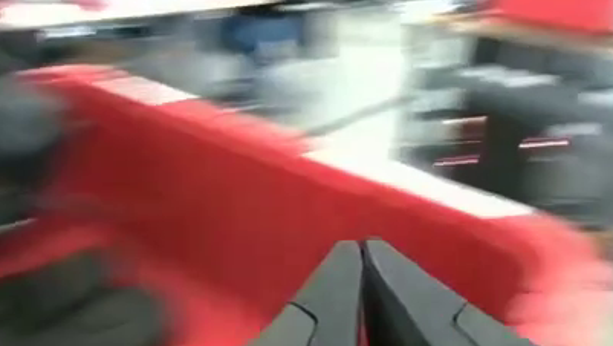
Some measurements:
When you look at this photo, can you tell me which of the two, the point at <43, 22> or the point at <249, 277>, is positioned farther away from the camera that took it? point at <43, 22>
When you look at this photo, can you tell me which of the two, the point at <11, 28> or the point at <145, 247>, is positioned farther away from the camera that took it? point at <11, 28>
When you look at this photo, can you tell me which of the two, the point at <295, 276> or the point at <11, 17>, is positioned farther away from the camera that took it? point at <11, 17>
